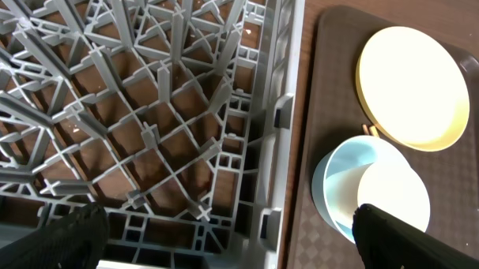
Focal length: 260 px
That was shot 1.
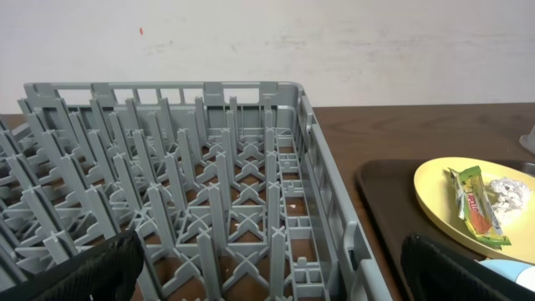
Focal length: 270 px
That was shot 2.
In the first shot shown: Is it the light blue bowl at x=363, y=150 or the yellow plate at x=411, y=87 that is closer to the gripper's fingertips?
light blue bowl
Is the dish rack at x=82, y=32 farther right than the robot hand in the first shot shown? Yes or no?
No.
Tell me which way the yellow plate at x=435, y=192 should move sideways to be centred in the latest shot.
left
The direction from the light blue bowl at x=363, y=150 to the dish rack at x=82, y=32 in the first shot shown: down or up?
up
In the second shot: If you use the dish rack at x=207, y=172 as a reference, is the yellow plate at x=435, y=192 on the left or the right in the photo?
right
